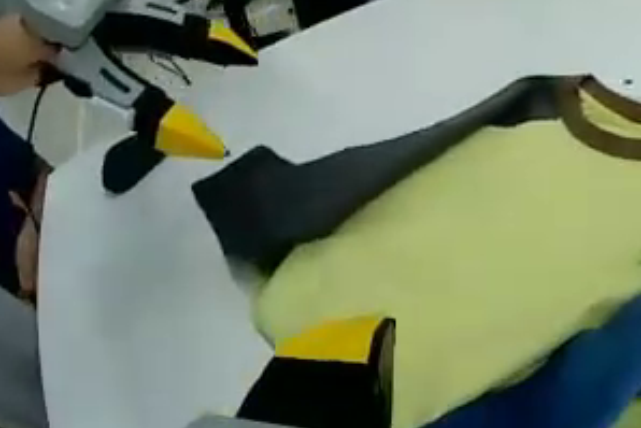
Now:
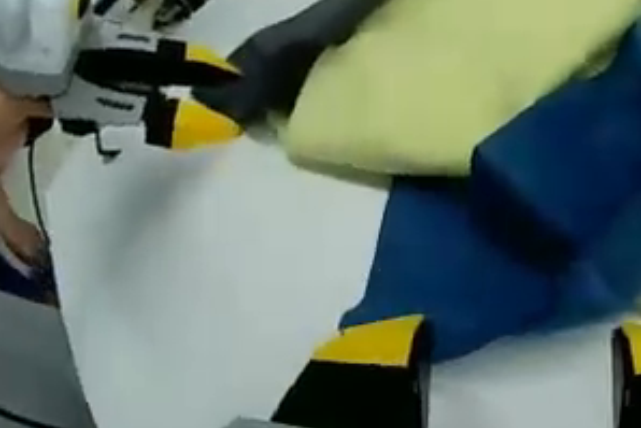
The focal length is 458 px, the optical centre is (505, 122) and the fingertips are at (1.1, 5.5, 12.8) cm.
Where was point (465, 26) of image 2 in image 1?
[436, 266]
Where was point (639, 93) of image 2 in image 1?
out of view
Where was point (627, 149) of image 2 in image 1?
out of view
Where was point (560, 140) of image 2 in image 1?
out of view
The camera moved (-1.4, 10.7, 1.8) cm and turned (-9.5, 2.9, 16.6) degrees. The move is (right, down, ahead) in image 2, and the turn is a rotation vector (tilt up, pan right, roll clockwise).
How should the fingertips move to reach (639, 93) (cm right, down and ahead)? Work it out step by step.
Match in image 1: out of view, so can't triangulate
Depth ≈ 15.2 cm
Right of the camera ≈ 4.6 cm
Down from the camera ≈ -1.0 cm
Offset = (right, down, depth) - fingertips = (4.6, -1.0, 15.2) - (1.1, 5.5, 12.8) = (3.5, -6.5, 2.4) cm
Is that point where the fingertips would close? no
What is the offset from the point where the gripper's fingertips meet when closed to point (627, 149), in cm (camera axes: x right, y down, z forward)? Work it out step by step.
Match in image 1: out of view, so can't triangulate
Depth ≈ 14.2 cm
Right of the camera = (x - centre x) · depth / focal length = (627 - 505) · 14.2 / 458 = 3.8 cm
Down from the camera = (y - centre y) · depth / focal length = (149 - 122) · 14.2 / 458 = 0.8 cm
Offset = (right, down, depth) - fingertips = (3.8, 0.8, 14.2) - (1.1, 5.5, 12.8) = (2.7, -4.7, 1.4) cm
Is that point where the fingertips would close? no
